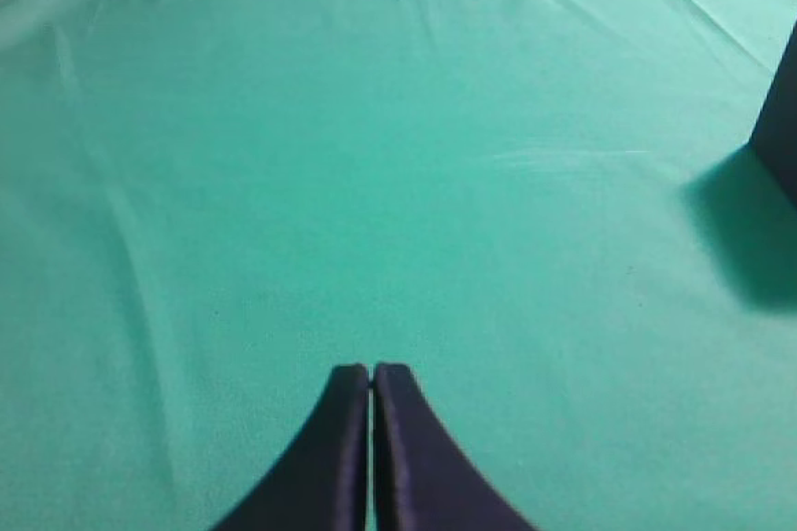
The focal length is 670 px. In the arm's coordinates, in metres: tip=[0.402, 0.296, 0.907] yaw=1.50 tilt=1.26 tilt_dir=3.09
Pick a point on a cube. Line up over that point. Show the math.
Cube: at (786, 106)
Going straight down, the gripper lands: below the image
Error right in the image ≈ 0.207 m
Error up in the image ≈ 0.242 m
Image right, in the arm's axes = (cos(yaw), sin(yaw)) = (cos(1.50), sin(1.50)) = (0.071, 0.997)
Image up, in the arm's axes = (-sin(yaw), cos(yaw)) = (-0.997, 0.071)
Move = error right * image right + error up * image up = 0.207 * (0.071, 0.997) + 0.242 * (-0.997, 0.071) = (-0.227, 0.224) m
New position = tip + move = (0.402, 0.296) + (-0.227, 0.224) = (0.175, 0.520) m
Distance to move = sqrt((-0.227)^2 + 0.224^2) = 0.319 m
Already lined up (within 0.02 m)? 0.319 >= 0.02, so no
